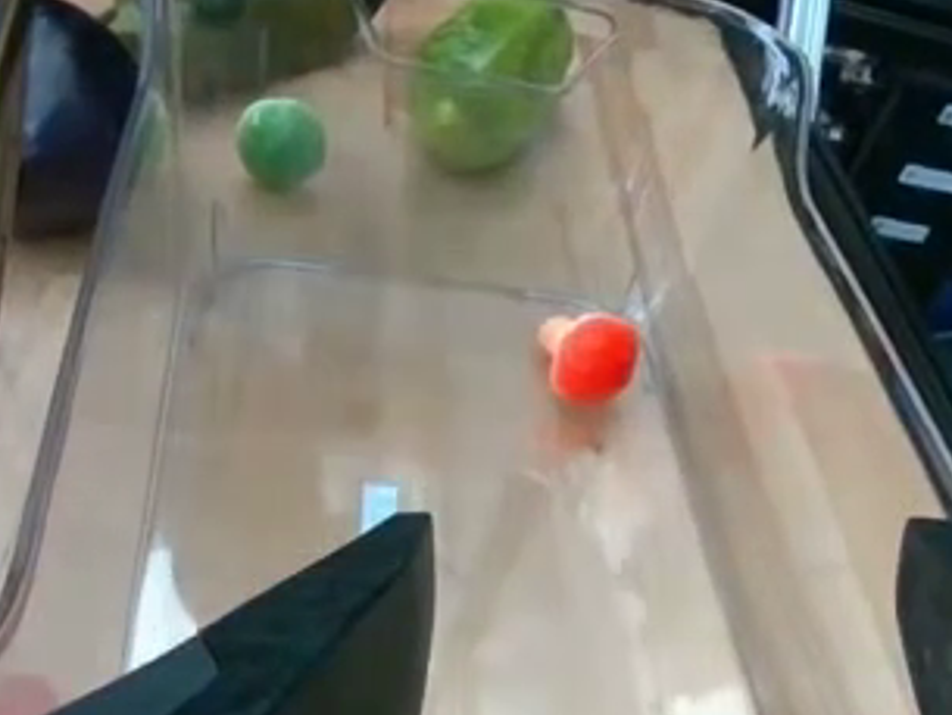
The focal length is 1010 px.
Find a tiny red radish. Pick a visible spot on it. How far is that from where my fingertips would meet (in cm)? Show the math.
Where the fingertips would meet: at (649, 575), depth ≈ 11.0 cm
Tiny red radish: at (594, 360), depth ≈ 30.0 cm
Forward = object depth - fingertip depth = 30.0 - 11.0 = 19.0 cm
Right of the fingertips ≈ 0.2 cm
Down from the fingertips ≈ -3.0 cm
Total distance = sqrt(forward^2 + right^2 + down^2) = sqrt(19.0^2 + 0.2^2 + (-3.0)^2) = 19.2 cm
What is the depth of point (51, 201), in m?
0.281
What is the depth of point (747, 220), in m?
0.428
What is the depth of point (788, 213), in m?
0.441
